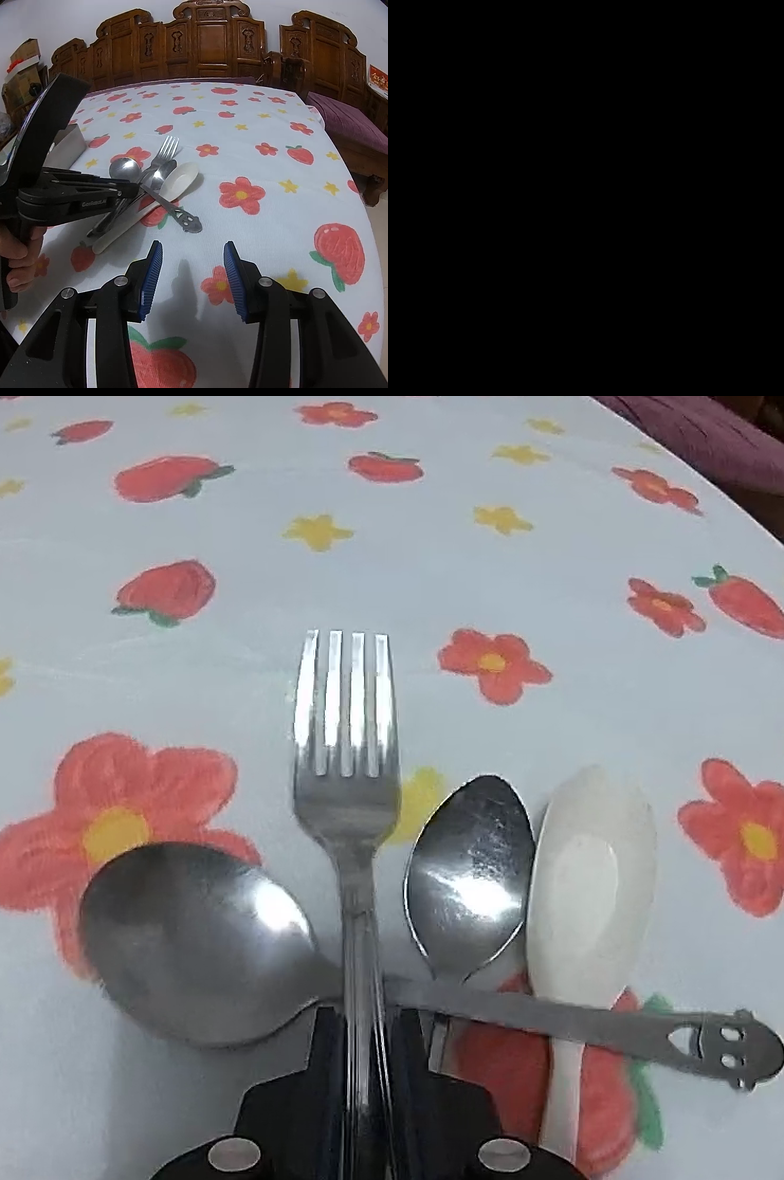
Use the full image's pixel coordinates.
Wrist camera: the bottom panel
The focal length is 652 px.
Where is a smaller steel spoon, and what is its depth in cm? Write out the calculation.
Pixel: (469, 876)
Endpoints: (407, 867), (530, 886)
Apparent size = √((530 − 407)² + (886 − 867)²) = 124 px
Actual size ≈ 2.9 cm
Distance from the camera = focal length × actual size / apparent size = 652 × 2.9 / 124 = 15.2 cm
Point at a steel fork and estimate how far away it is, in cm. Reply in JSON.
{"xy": [349, 751], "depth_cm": 16.9}
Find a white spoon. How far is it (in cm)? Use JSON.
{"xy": [593, 876], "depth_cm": 14.6}
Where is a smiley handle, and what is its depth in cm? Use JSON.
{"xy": [200, 942], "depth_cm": 12.8}
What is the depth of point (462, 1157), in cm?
8.1
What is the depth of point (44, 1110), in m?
0.12
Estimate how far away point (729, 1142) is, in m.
0.12
